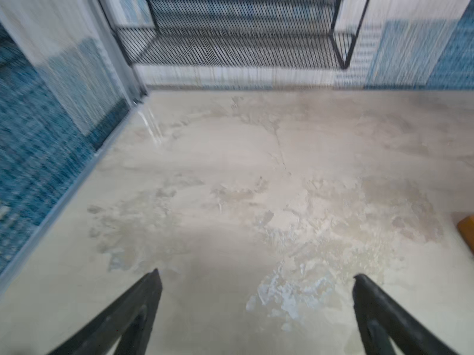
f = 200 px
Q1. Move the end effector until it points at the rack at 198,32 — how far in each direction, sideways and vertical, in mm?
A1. Translate 95 mm to the left and 136 mm up.

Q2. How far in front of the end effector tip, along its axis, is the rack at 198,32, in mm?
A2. I'd say 357 mm.

